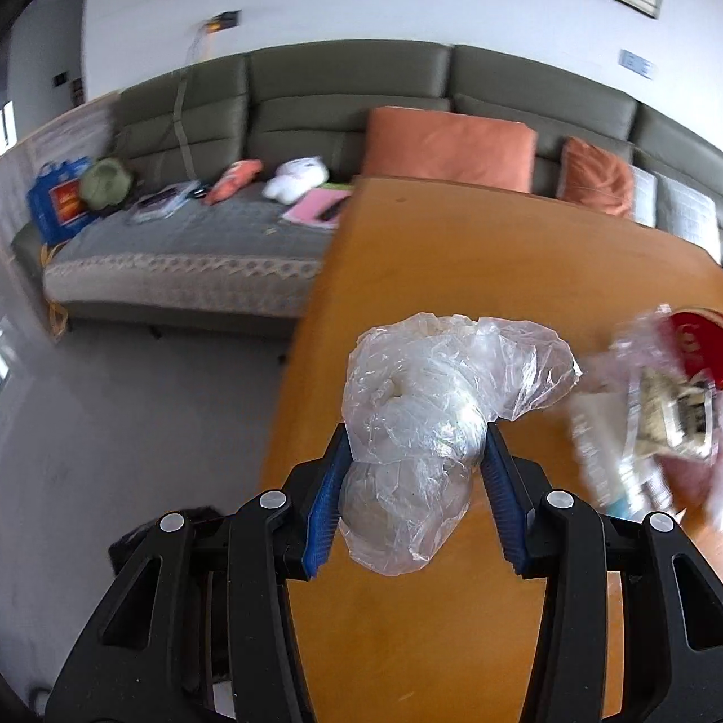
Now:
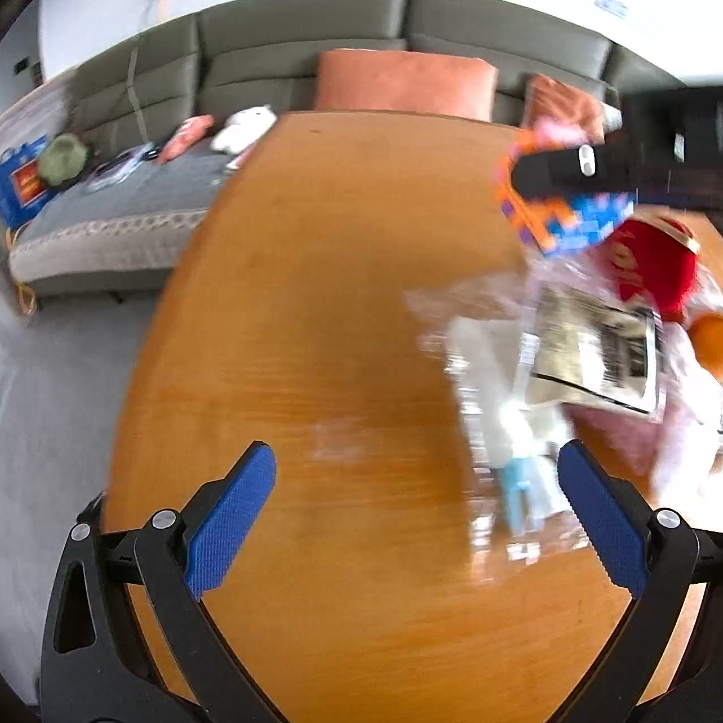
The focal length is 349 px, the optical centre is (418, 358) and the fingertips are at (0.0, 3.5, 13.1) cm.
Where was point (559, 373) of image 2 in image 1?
[654, 434]
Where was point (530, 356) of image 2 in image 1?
[636, 423]
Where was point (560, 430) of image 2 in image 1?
[650, 475]
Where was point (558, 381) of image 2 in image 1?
[653, 439]
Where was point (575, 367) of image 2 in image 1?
[663, 429]
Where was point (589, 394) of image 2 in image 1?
[671, 447]
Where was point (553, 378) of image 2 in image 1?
[650, 437]
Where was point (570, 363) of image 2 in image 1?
[660, 426]
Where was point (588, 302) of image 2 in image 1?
[668, 380]
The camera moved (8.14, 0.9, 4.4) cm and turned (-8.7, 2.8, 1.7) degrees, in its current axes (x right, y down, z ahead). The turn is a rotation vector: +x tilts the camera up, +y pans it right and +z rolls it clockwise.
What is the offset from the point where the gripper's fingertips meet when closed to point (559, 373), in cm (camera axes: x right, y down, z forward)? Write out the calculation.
Match in image 1: (654, 434)
Lens distortion: too large to triangulate
Depth ≈ 16.2 cm
Right of the camera ≈ 7.0 cm
Down from the camera ≈ 0.7 cm
Offset = (right, down, depth) − fingertips = (7.0, 0.7, 16.2) − (0.0, 3.5, 13.1) = (7.0, -2.8, 3.1) cm
If I closed now, would that point be between the fingertips? no
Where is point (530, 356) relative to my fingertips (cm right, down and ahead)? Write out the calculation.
Match in image 1: (636, 423)
Lens distortion: too large to triangulate
Depth ≈ 16.4 cm
Right of the camera ≈ 5.5 cm
Down from the camera ≈ -0.1 cm
Offset = (right, down, depth) − fingertips = (5.5, -0.1, 16.4) − (0.0, 3.5, 13.1) = (5.5, -3.6, 3.3) cm
If I closed now, would that point be between the fingertips? no
